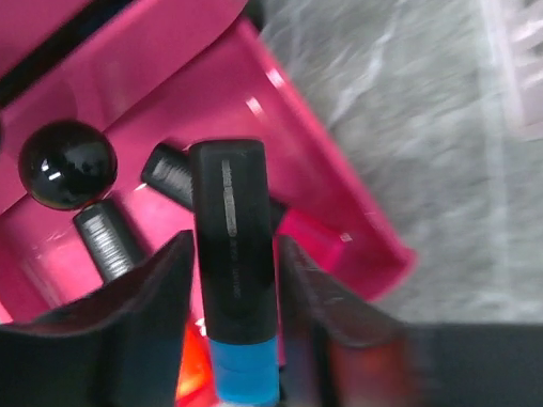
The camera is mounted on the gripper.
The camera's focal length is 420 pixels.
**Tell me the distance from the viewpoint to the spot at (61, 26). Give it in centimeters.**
The spot at (61, 26) has a depth from the camera of 10.1cm.

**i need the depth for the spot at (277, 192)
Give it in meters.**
Relative to the camera, the spot at (277, 192) sits at a depth of 0.218m.

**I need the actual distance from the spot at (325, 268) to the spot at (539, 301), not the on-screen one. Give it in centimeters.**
The Euclidean distance from the spot at (325, 268) to the spot at (539, 301) measures 11.9cm.

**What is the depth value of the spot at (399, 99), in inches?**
From the viewpoint of this photo, the spot at (399, 99) is 8.9in away.

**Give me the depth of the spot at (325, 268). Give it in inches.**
The z-distance from the camera to the spot at (325, 268) is 8.0in.

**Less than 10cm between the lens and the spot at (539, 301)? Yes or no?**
No.

